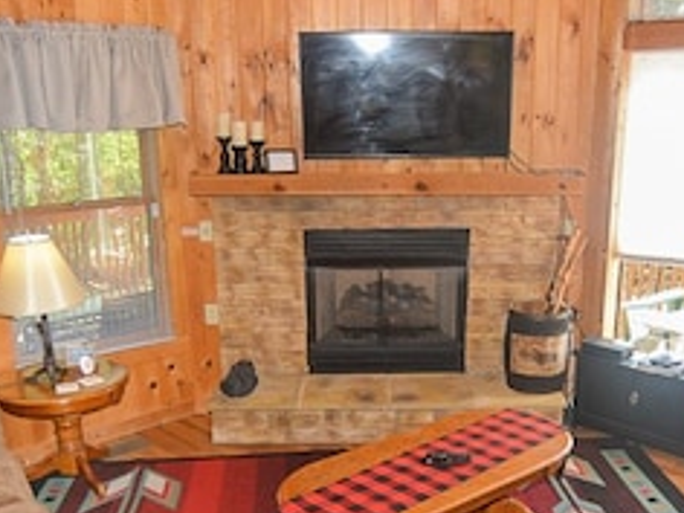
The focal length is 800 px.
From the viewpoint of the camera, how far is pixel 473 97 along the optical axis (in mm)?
4726

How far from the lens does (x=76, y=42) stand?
173 inches

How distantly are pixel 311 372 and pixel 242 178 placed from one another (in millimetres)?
1256

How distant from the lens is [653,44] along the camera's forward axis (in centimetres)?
448

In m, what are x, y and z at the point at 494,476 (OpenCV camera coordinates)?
(0.60, 0.87, 3.05)

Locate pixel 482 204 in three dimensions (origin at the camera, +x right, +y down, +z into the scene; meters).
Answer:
(0.85, -0.29, 4.76)

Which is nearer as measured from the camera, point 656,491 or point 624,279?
point 656,491

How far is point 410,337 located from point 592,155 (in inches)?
61.3

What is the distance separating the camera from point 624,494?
382 centimetres

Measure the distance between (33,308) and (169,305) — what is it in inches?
54.1

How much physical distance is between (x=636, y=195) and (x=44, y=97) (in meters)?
3.29

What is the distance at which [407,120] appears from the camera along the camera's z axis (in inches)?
187

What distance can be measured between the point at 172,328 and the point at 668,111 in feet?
10.4

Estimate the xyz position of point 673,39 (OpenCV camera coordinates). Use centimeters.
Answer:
(182, -117, 440)

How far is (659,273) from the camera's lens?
190 inches

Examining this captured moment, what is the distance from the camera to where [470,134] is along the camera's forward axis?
15.6 ft

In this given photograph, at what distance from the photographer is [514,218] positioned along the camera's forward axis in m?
4.77

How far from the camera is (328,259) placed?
4887 millimetres

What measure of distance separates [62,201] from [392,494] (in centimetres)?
272

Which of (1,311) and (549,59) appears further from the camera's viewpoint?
(549,59)
